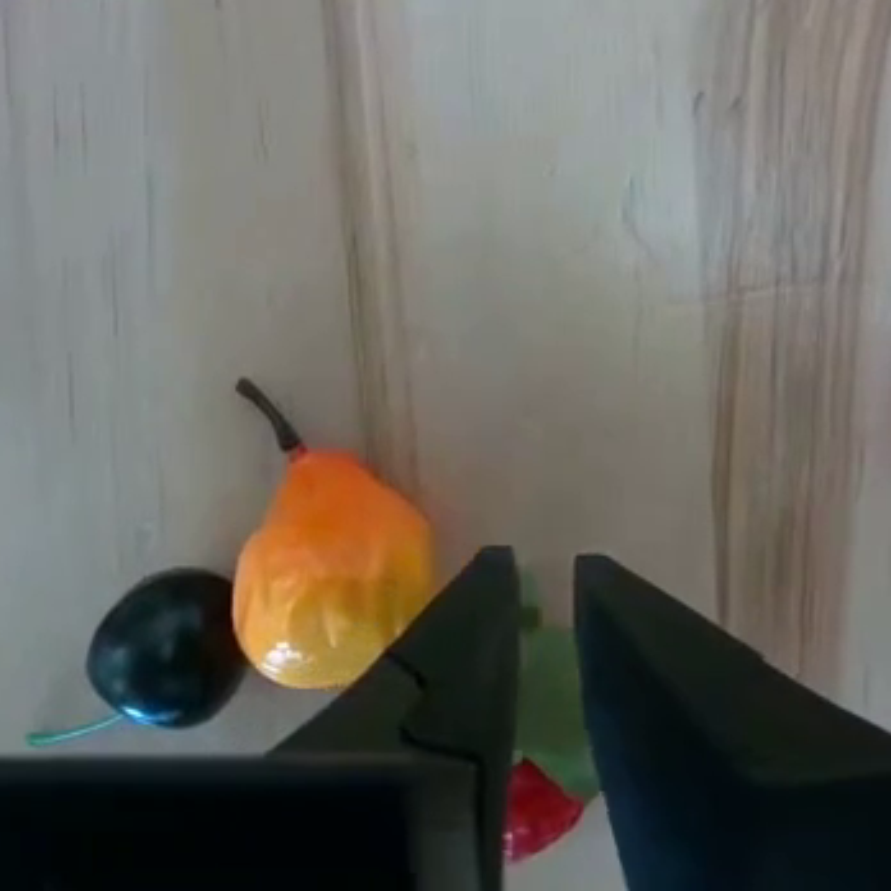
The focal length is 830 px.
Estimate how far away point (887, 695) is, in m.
0.131
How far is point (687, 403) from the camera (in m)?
0.131
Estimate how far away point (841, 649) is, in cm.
13.1
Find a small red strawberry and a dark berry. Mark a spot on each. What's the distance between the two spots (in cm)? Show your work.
Small red strawberry: at (531, 810), depth ≈ 11.7 cm
Dark berry: at (167, 649), depth ≈ 12.6 cm
Gap in the image plane ≈ 5.8 cm
Depth gap = 12.6 − 11.7 = 0.9 cm
Total distance = √(gap in the image plane² + depth gap²) = √(5.8² + 0.9²) = 5.9 cm
